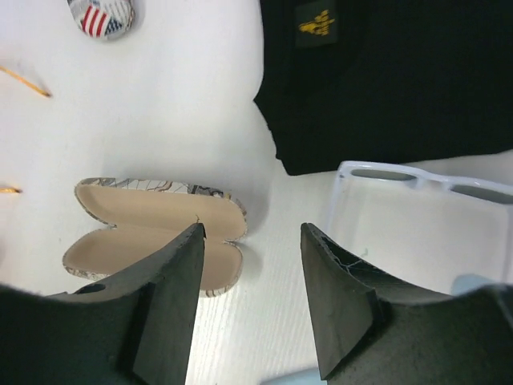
Looking at this frame, how far are the fingertips from the black cloth @ column 385, row 79? Report lengths in mm. Tell me briefly.
Answer: 191 mm away.
